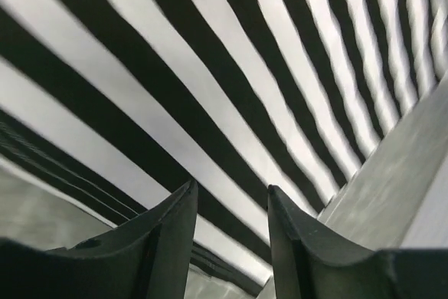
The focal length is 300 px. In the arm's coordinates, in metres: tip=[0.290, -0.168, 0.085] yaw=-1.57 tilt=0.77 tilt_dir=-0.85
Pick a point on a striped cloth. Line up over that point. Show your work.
Striped cloth: at (240, 80)
Spot straight below the gripper: (171, 145)
Gap right in the picture ≈ 0.055 m
Gap up in the picture ≈ 0.039 m
Picture right, in the arm's axes = (cos(yaw), sin(yaw)) = (cos(-1.57), sin(-1.57)) = (0.001, -1.000)
Picture up, in the arm's axes = (-sin(yaw), cos(yaw)) = (1.000, 0.001)
Move = gap right × picture right + gap up × picture up = 0.055 × (0.001, -1.000) + 0.039 × (1.000, 0.001) = (0.039, -0.055) m
Target = tip + move = (0.290, -0.168) + (0.039, -0.055) = (0.329, -0.223) m
Distance to move = √(0.039² + (-0.055)²) = 0.067 m
Lined up already (within 0.02 m)? 0.067 ≥ 0.02, so no
